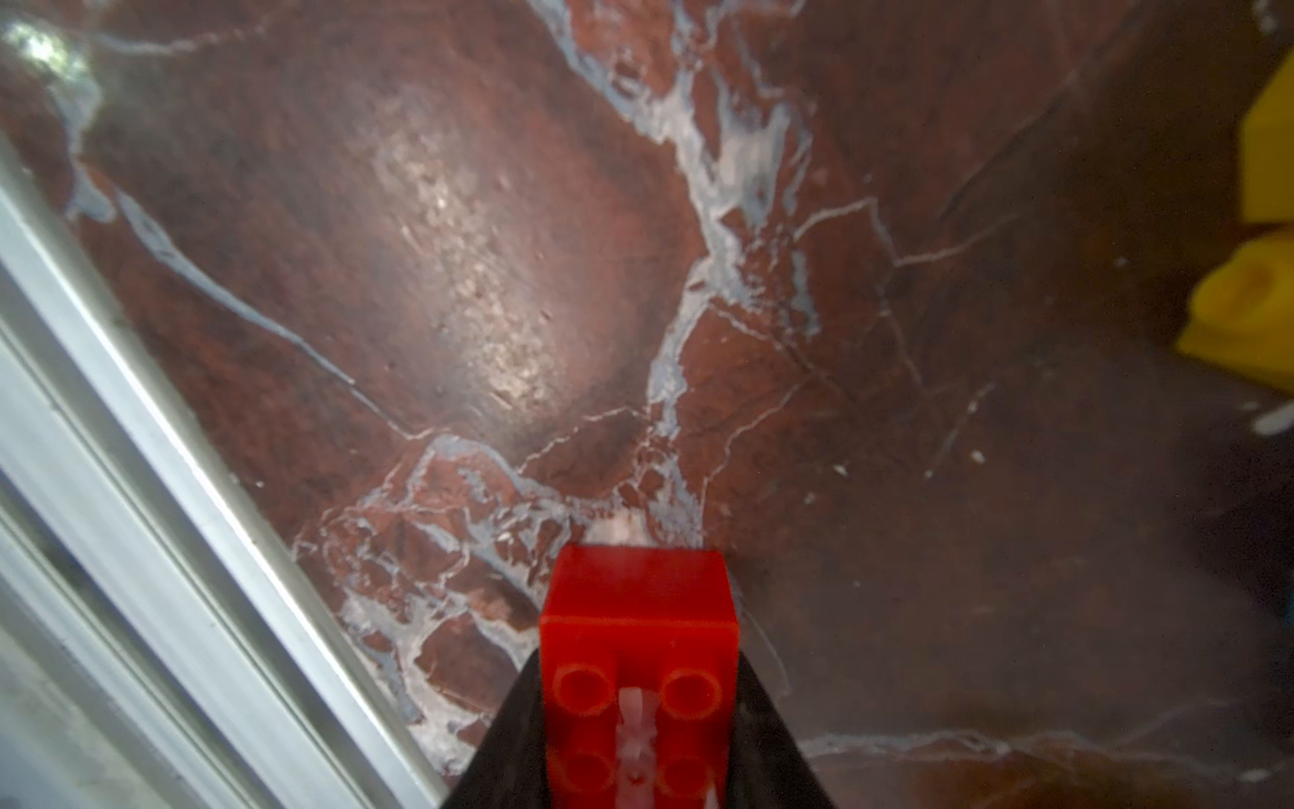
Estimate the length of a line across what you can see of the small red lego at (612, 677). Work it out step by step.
Physical span ≈ 3.1 cm
Edge pixels: (541, 677), (736, 677)
Apparent span = 736 - 541 = 195 px
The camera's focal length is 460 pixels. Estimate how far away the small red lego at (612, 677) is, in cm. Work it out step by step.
Depth = focal length × physical span / apparent span = 460 × 3.1 / 195 = 7.3 cm
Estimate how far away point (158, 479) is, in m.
0.09
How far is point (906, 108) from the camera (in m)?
0.07
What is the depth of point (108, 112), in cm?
7.1
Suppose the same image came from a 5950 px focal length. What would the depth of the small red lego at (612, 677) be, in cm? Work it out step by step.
Depth = focal length × physical span / apparent span = 5950 × 3.1 / 195 = 94.6 cm
